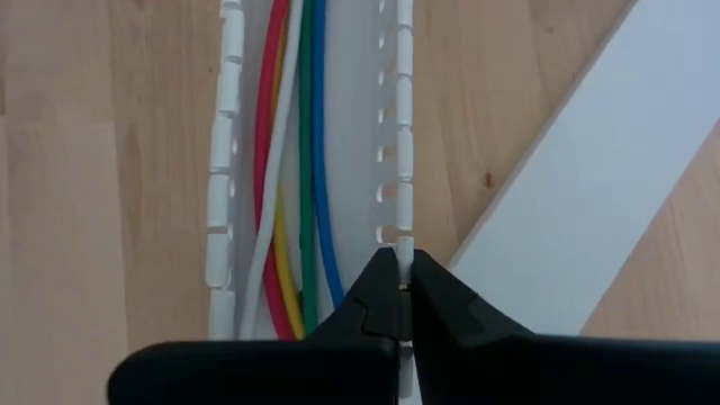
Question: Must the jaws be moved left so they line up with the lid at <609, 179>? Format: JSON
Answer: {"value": false}

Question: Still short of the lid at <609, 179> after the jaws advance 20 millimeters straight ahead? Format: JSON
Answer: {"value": true}

